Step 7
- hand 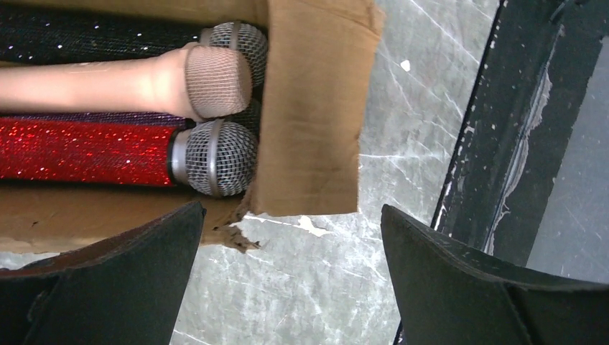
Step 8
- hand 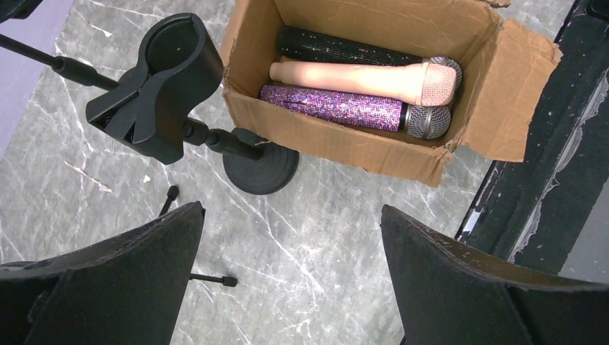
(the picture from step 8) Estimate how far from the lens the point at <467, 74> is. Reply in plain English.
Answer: From where the picture was taken, the point at <467, 74> is about 14.0 inches away.
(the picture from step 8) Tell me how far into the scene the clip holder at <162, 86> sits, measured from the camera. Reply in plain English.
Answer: The clip holder at <162, 86> appears at a camera distance of 7.5 inches.
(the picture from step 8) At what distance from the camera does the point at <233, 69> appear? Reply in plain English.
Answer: The distance between the lens and the point at <233, 69> is 13.0 inches.
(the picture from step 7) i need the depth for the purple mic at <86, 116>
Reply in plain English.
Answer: The distance from the camera to the purple mic at <86, 116> is 8.1 inches.
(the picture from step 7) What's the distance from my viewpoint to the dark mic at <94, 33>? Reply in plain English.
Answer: The estimated depth of the dark mic at <94, 33> from the camera is 8.4 inches.
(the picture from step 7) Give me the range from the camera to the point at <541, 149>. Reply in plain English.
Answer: From the lens, the point at <541, 149> is about 12.4 inches away.
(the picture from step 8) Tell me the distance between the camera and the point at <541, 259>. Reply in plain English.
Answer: By my estimate, the point at <541, 259> is 14.7 inches from the camera.
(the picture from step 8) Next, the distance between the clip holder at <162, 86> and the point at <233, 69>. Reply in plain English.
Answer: The clip holder at <162, 86> and the point at <233, 69> are 6.0 inches apart.
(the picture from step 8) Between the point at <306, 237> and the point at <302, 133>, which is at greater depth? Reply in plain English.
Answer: As for the point at <306, 237> and the point at <302, 133>, the farther away is the point at <306, 237>.
